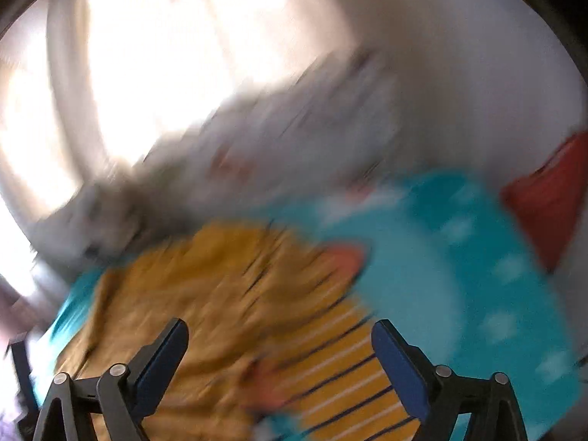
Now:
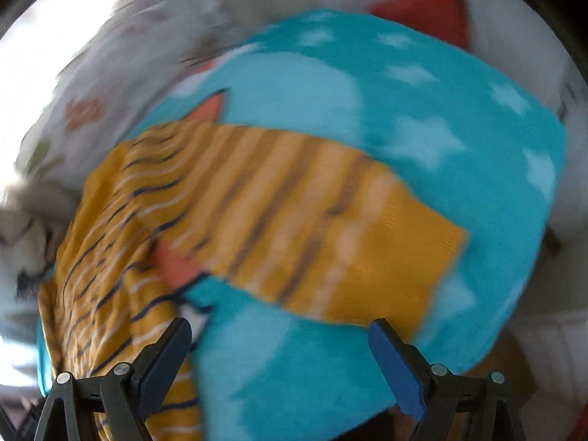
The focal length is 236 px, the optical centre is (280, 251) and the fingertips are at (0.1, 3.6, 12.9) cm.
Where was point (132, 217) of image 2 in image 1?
[251, 324]
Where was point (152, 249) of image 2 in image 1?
[256, 363]
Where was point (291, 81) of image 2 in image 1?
[418, 273]
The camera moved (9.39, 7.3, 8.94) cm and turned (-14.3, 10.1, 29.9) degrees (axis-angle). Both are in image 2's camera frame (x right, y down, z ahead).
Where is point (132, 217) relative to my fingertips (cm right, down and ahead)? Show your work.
Same point in image 1: (251, 324)
Lens distortion: too large to triangulate
Depth ≈ 20.8 cm
Right of the camera ≈ -15.4 cm
Down from the camera ≈ -3.5 cm
Offset = (right, down, depth) - fingertips = (-15.4, -3.5, 20.8) - (0.1, 3.6, 12.9) = (-15.5, -7.1, 7.9) cm
If I closed now, would that point be between the fingertips? no
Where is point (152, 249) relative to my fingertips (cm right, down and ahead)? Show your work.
Same point in image 1: (256, 363)
Lens distortion: too large to triangulate
Depth ≈ 20.5 cm
Right of the camera ≈ -12.4 cm
Down from the camera ≈ -0.2 cm
Offset = (right, down, depth) - fingertips = (-12.4, -0.2, 20.5) - (0.1, 3.6, 12.9) = (-12.5, -3.8, 7.6) cm
If I closed now, would that point be between the fingertips? no
